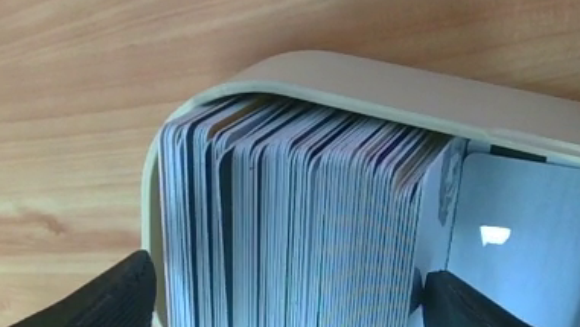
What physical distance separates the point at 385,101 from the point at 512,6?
47 mm

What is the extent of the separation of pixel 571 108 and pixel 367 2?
0.059m

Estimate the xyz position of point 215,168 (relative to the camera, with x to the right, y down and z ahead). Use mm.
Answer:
(-16, 1, 142)

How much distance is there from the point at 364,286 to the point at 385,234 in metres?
0.014

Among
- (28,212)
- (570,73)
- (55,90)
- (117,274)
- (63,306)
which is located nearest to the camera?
(63,306)

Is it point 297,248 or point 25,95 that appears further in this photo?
point 25,95

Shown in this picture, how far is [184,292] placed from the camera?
0.158m

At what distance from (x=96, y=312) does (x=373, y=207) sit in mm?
57

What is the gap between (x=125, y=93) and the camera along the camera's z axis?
21.9 cm

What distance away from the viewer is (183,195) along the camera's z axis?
0.485ft

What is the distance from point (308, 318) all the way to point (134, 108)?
0.105 m

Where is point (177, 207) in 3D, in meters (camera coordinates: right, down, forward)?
(-0.026, 0.010, 0.150)

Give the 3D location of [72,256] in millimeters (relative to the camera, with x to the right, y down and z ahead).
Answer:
(-86, 37, 258)

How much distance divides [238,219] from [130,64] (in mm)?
91

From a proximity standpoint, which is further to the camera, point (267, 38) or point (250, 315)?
point (267, 38)

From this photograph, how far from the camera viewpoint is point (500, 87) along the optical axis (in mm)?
165

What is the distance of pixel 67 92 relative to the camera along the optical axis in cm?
22.7

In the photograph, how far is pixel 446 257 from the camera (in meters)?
0.165

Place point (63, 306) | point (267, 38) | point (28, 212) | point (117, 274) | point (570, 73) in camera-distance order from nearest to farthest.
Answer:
point (63, 306), point (117, 274), point (570, 73), point (267, 38), point (28, 212)

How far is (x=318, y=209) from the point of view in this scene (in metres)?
0.138

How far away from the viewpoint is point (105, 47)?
21.5cm

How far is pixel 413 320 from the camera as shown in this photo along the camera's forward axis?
0.482 ft
